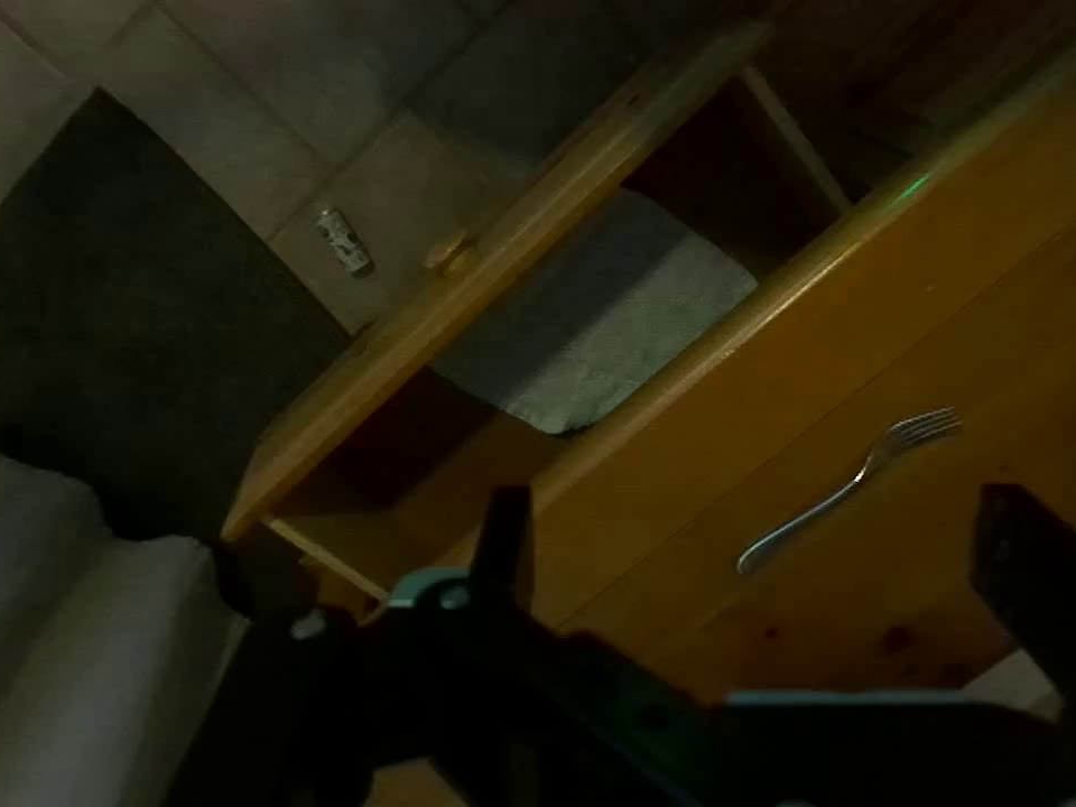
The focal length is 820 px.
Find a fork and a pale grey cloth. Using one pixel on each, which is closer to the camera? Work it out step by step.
Fork: pixel (831, 494), depth ≈ 55.7 cm
Pale grey cloth: pixel (620, 304), depth ≈ 73.5 cm
Compare the depths: 55.7 < 73.5
Closer: fork
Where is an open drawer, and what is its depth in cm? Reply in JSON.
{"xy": [500, 276], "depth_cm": 56.4}
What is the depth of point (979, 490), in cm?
57.6
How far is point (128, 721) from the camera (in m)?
1.117
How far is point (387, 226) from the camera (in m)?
1.302
